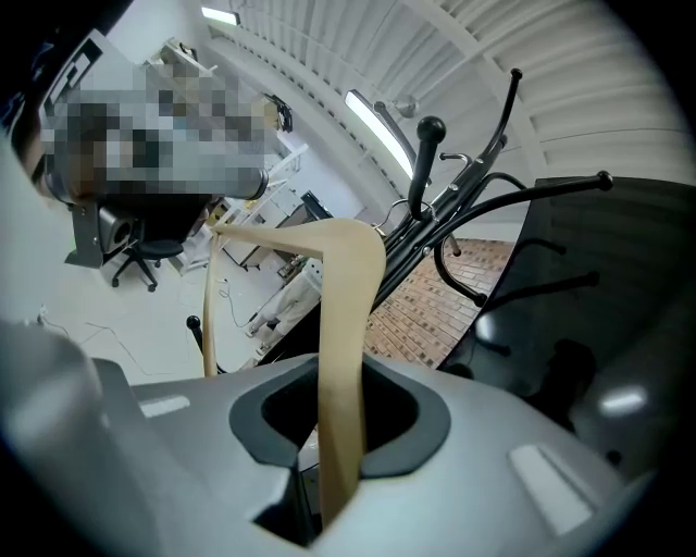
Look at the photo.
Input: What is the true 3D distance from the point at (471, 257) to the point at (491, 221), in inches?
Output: 20.5 inches
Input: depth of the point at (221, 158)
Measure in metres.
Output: Close to 0.063 metres.
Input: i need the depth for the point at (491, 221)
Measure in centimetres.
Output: Depth: 122.1 centimetres.
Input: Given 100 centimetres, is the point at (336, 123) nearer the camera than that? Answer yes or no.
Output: no
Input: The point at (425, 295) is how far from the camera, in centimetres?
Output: 124.8 centimetres or so.
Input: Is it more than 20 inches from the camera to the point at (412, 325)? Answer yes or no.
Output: yes
